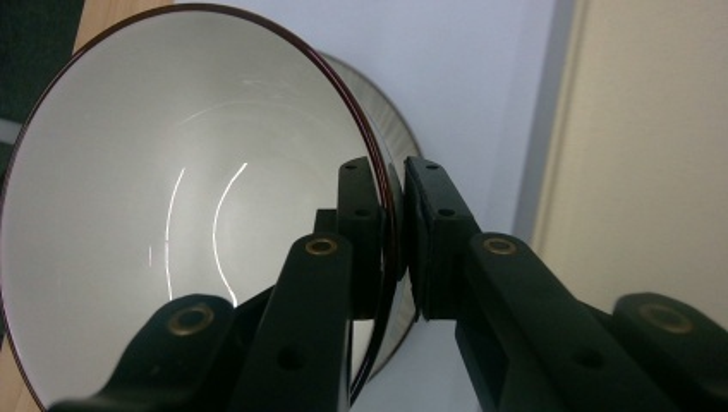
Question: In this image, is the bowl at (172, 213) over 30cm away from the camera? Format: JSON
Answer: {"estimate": false}

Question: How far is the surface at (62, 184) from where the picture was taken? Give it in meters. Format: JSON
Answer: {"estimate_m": 0.144}

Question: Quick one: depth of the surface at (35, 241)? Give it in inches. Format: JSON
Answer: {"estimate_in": 5.4}

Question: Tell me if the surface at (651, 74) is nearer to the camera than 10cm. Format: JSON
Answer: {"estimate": false}

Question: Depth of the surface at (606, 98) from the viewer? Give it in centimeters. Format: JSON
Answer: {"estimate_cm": 17.2}

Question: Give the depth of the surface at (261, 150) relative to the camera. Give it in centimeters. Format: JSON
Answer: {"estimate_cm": 14.0}

